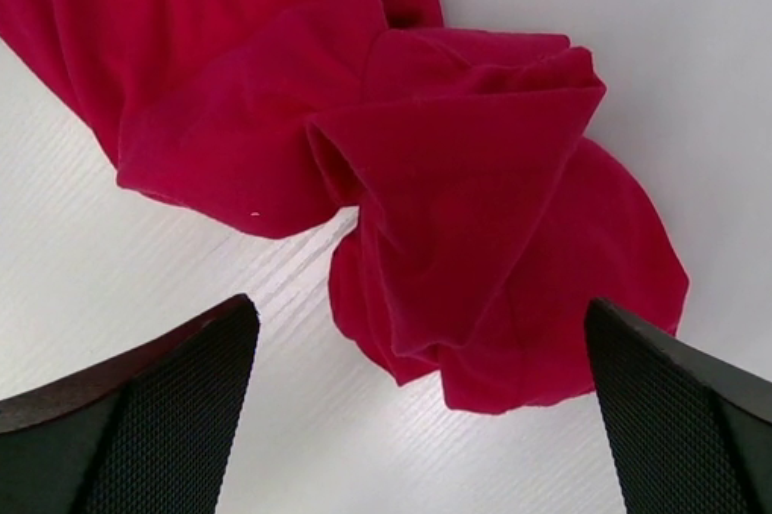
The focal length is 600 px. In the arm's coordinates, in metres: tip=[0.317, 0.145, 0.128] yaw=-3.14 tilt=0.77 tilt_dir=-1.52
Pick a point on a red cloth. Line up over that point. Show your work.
Red cloth: pixel (249, 46)
Where the gripper would land: (420, 294)
Offset right in the image ~ -0.053 m
Offset up in the image ~ 0.071 m
Image right, in the arm's axes = (cos(yaw), sin(yaw)) = (cos(-3.14), sin(-3.14)) = (-1.000, -0.002)
Image up, in the arm's axes = (-sin(yaw), cos(yaw)) = (0.002, -1.000)
Move = offset right * image right + offset up * image up = -0.053 * (-1.000, -0.002) + 0.071 * (0.002, -1.000) = (0.053, -0.071) m
Goal = tip + move = (0.317, 0.145) + (0.053, -0.071) = (0.370, 0.074) m
Distance to move = sqrt(0.053**2 + (-0.071)**2) = 0.089 m
Lined up already (within 0.02 m)? 0.089 >= 0.02, so no
